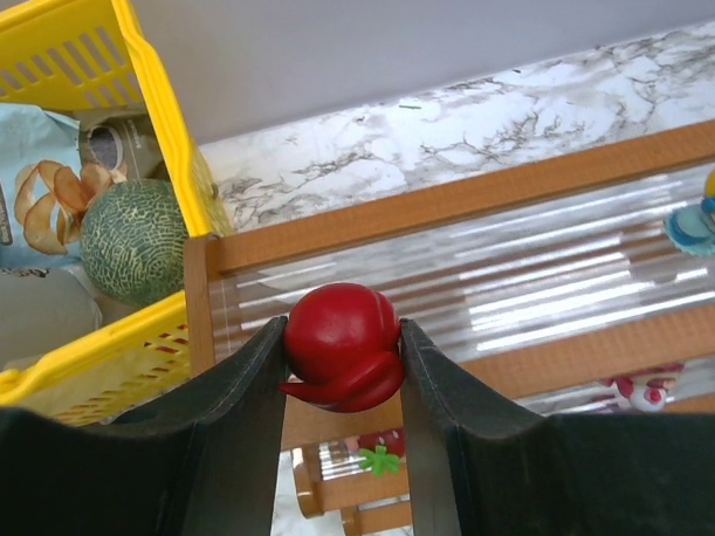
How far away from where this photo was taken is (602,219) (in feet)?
0.70

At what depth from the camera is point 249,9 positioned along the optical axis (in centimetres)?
45.1

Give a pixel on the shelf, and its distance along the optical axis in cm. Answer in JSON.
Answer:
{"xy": [514, 196], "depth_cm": 21.5}

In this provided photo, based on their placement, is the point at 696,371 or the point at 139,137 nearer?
the point at 696,371

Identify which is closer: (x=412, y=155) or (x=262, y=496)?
(x=262, y=496)

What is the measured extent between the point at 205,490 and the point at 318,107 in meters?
0.58

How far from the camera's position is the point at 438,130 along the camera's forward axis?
1.888 feet

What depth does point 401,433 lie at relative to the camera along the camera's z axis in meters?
0.27

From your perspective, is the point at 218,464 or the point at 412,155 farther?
the point at 412,155

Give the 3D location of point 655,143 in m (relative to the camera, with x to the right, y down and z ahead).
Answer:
(0.143, -0.060, 0.215)

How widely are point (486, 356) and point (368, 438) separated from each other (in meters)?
0.11

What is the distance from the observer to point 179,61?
49.3 centimetres

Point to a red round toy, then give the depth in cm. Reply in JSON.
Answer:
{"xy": [341, 362], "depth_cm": 11.9}

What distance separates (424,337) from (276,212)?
468 mm

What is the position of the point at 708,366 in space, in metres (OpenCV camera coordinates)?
(0.243, 0.069, 0.309)

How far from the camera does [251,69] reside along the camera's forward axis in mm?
523

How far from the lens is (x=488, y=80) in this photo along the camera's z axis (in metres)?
0.59

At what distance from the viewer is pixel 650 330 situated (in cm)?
18.8

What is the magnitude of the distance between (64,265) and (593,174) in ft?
1.46
